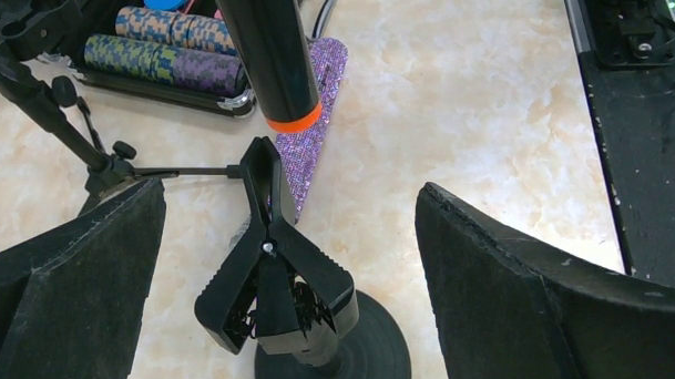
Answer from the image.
Which side of the fingers is the round-base stand @ [372, 376] on, and how far over?
0.060m to the right
